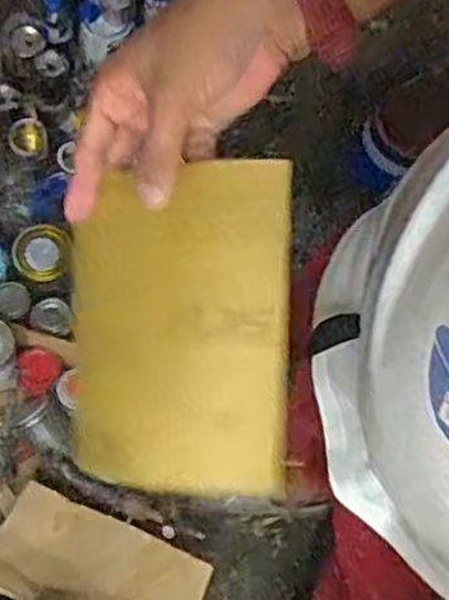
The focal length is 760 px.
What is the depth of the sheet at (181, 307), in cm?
44.5
